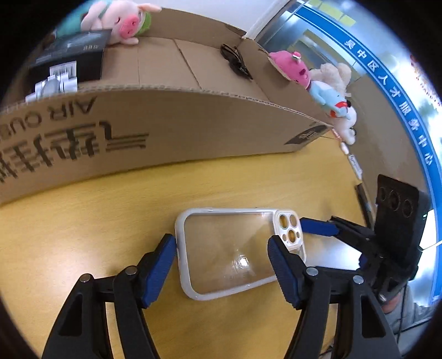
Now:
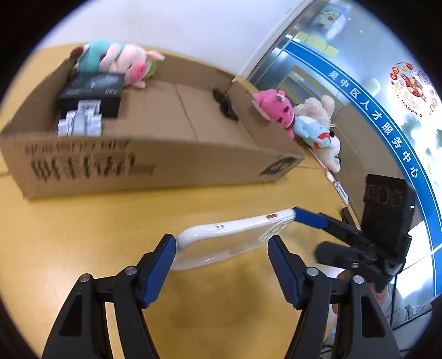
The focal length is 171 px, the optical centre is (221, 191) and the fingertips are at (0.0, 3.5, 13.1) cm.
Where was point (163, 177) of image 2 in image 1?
[160, 151]
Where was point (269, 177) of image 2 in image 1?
[292, 147]
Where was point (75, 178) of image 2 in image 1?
[36, 168]
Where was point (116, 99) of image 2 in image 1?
[97, 55]
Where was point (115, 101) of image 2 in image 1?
[95, 59]
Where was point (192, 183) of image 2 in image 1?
[199, 157]
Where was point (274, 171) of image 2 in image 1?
[300, 141]
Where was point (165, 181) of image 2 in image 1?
[162, 155]
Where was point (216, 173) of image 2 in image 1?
[231, 141]
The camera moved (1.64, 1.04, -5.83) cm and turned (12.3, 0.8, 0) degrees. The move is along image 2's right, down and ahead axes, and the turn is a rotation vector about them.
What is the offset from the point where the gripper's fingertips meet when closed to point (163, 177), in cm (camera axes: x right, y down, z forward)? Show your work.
In image 1: (160, 151)
Lens distortion: too large to triangulate
Estimated depth: about 17.7 cm
Right of the camera: about -6.3 cm
Down from the camera: about -1.5 cm
Offset = (right, down, depth) - fingertips = (-6.3, -1.5, 17.7) - (0.0, 3.5, 13.1) = (-6.3, -5.0, 4.6) cm
Would closing now pinch that exact spot? no
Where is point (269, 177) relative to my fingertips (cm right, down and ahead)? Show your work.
In image 1: (292, 147)
Lens distortion: too large to triangulate
Estimated depth: about 31.0 cm
Right of the camera = (x - centre x) * depth / focal length = (269 - 221) * 31.0 / 171 = 8.7 cm
Down from the camera = (y - centre y) * depth / focal length = (177 - 191) * 31.0 / 171 = -2.5 cm
Offset = (right, down, depth) - fingertips = (8.7, -2.5, 31.0) - (0.0, 3.5, 13.1) = (8.7, -6.0, 17.9) cm
Would closing now pinch that exact spot? no
